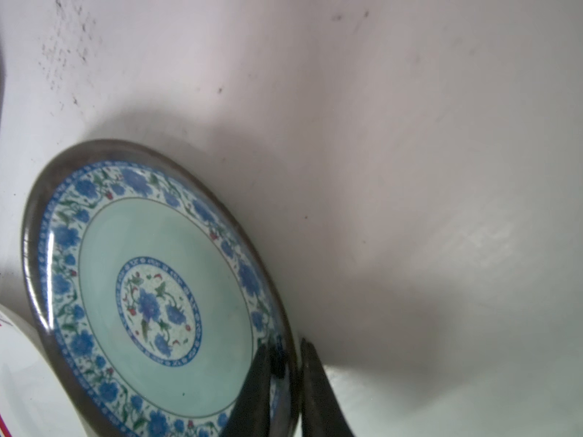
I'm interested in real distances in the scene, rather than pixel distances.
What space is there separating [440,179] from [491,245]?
2.2 cm

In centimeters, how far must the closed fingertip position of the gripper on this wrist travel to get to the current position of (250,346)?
1.4

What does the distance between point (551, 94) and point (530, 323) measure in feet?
0.18

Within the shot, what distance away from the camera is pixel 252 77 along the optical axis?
0.270ft

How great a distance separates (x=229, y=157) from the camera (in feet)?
0.30

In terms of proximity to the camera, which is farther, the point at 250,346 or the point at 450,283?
the point at 250,346

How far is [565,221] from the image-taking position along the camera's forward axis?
6.2cm

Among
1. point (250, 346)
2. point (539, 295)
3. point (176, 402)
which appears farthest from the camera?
point (176, 402)

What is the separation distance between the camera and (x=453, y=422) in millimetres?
82

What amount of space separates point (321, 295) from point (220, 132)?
0.07 metres

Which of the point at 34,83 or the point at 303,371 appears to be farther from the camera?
the point at 34,83

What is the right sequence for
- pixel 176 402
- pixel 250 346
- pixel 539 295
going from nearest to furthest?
1. pixel 539 295
2. pixel 250 346
3. pixel 176 402

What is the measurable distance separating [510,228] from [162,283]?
0.13 meters

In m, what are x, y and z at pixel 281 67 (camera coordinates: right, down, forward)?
(-0.003, -0.046, 0.078)

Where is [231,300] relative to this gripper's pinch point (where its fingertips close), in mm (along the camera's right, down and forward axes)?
(-21, -18, 4)

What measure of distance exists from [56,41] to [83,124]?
1.45 inches

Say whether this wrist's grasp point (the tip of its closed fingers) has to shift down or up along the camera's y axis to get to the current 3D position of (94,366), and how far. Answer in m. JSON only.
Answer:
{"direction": "down", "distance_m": 0.027}

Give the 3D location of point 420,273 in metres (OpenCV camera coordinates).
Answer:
(0.039, 0.016, 0.076)

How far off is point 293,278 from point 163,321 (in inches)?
2.72

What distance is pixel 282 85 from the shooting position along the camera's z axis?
7.9cm

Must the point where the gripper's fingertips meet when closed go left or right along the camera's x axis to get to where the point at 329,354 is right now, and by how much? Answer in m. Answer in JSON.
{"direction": "right", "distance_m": 0.017}

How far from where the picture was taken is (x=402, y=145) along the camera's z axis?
71 mm

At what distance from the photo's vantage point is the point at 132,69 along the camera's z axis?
99mm

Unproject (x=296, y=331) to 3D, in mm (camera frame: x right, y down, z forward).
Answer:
(2, 41, 96)

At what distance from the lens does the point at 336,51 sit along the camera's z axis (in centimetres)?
7.2

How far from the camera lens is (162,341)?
0.385 ft
